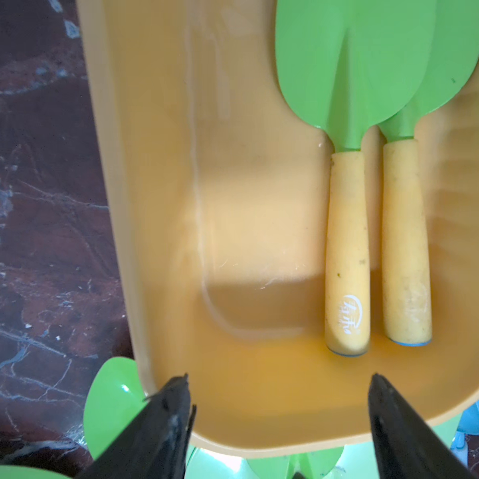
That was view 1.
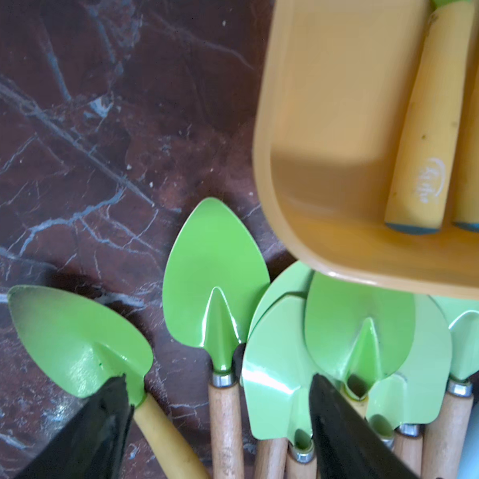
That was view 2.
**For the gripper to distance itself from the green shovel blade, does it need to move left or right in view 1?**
left

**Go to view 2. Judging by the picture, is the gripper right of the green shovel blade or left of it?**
right

